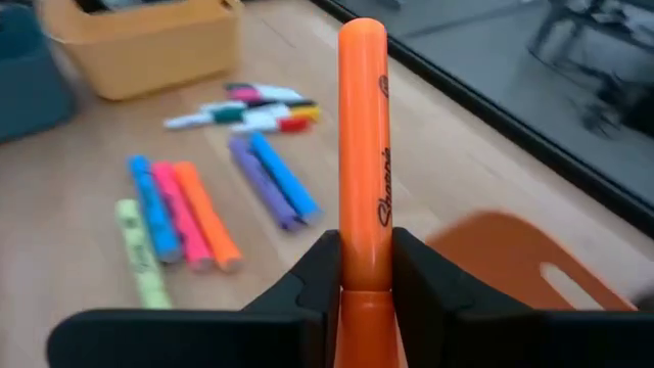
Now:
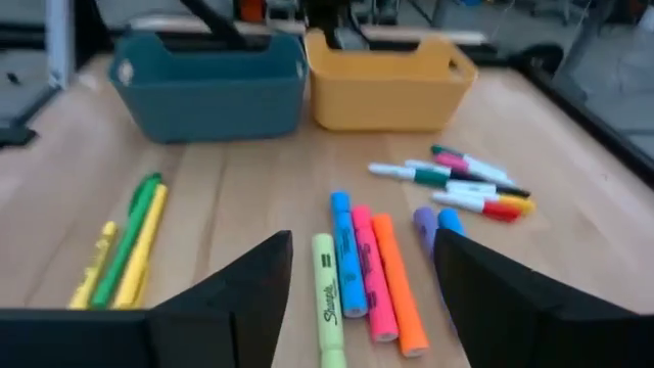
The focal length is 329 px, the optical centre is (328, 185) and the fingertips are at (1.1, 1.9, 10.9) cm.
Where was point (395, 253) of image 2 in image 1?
[200, 190]
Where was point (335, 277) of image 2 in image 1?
[144, 233]
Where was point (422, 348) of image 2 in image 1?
[234, 258]
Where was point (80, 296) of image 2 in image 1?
out of view
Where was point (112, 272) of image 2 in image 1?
out of view
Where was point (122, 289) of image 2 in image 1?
out of view
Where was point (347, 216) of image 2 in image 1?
[147, 176]
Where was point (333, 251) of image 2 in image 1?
[140, 213]
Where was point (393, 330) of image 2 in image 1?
[206, 255]
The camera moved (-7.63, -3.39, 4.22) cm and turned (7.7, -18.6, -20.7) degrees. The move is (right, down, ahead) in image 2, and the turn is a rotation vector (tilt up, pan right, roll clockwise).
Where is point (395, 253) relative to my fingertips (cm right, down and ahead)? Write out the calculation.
In image 1: (200, 190)
Lens distortion: small
Corrected for the turn = (200, 190) rotated by (-7.7, 18.6, 20.7) degrees = (309, 208)
Parallax in x = 309 - 395 = -86 px
Pixels from centre = 309 - 328 = -19 px
Depth = (focal length * move right - pixels from centre * move ahead) / parallax = (329 * (-7.63) - (-19) * 4.22) / (-86) = (-2510.27 - (-80.18)) / (-86) = -2430.09 / (-86) = 28.3 cm
Right of the camera = (x - centre x) * depth / focal length = (395 - 328) * 28.3 / 329 = 5.8 cm
Down from the camera = (y - centre y) * depth / focal length = (253 - 185) * 28.3 / 329 = 5.8 cm
Offset = (right, down, depth) - fingertips = (5.8, 5.8, 28.3) - (1.1, 1.9, 10.9) = (4.7, 3.9, 17.4) cm
If I closed now, would that point be between the fingertips? no
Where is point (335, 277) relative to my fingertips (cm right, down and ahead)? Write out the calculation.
In image 1: (144, 233)
Lens distortion: small
Corrected for the turn = (144, 233) rotated by (-7.7, 18.6, 20.7) degrees = (251, 226)
Parallax in x = 251 - 335 = -84 px
Pixels from centre = 251 - 328 = -77 px
Depth = (focal length * move right - pixels from centre * move ahead) / parallax = (329 * (-7.63) - (-77) * 4.22) / (-84) = (-2510.27 - (-324.94)) / (-84) = -2185.33 / (-84) = 26.0 cm
Right of the camera = (x - centre x) * depth / focal length = (335 - 328) * 26.0 / 329 = 0.6 cm
Down from the camera = (y - centre y) * depth / focal length = (277 - 185) * 26.0 / 329 = 7.3 cm
Offset = (right, down, depth) - fingertips = (0.6, 7.3, 26.0) - (1.1, 1.9, 10.9) = (-0.5, 5.4, 15.1) cm
If I closed now, would that point be between the fingertips? no
